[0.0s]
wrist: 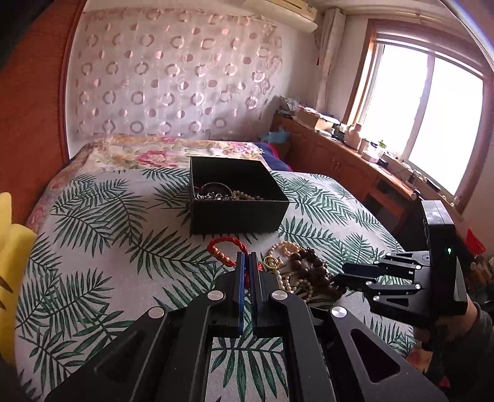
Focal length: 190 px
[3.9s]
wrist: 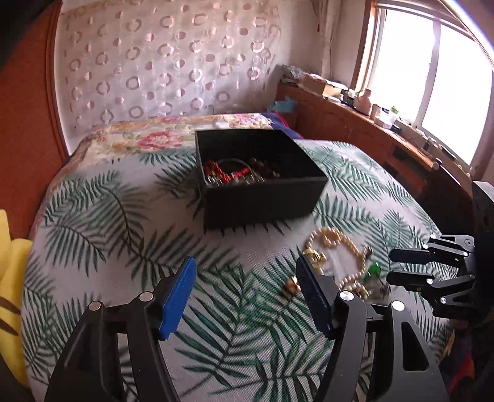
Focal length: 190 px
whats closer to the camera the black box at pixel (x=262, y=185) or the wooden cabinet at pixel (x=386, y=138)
the black box
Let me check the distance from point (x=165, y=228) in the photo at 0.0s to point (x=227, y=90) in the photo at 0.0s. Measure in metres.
around 2.008 m
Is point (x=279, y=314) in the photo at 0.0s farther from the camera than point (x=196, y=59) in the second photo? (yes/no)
no
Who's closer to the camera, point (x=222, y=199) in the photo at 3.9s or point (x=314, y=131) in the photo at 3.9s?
point (x=222, y=199) in the photo at 3.9s
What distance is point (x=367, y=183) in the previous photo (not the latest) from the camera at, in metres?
around 1.192 m
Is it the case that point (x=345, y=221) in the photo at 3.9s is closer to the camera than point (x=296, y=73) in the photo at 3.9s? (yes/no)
yes
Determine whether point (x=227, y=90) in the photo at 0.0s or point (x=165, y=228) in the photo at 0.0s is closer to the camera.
point (x=165, y=228) in the photo at 0.0s
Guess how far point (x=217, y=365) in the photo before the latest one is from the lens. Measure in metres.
around 0.124 m
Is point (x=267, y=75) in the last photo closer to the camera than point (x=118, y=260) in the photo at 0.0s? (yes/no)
no
